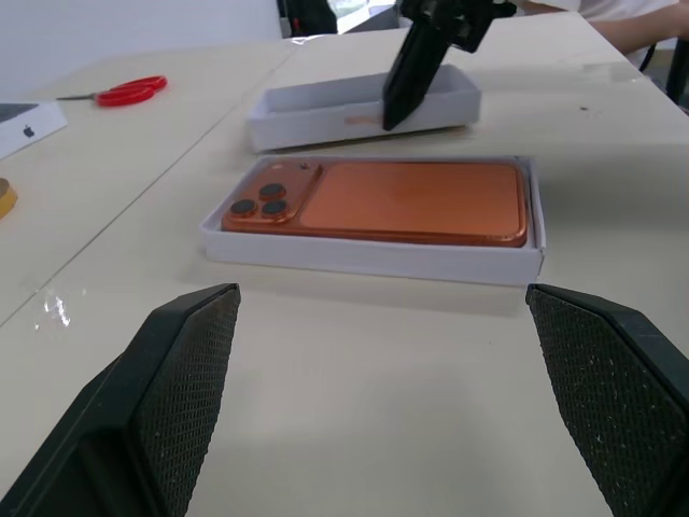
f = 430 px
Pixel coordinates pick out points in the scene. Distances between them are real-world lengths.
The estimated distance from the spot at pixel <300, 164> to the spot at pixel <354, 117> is 8.4 centimeters.
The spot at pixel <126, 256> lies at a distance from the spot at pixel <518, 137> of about 27.9 centimeters.
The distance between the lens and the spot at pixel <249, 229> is 22.7 centimeters.
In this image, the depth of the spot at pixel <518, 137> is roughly 30.8 centimeters.
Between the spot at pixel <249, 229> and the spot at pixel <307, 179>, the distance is 4.7 centimeters.
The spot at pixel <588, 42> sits 48.4 centimeters from the camera.
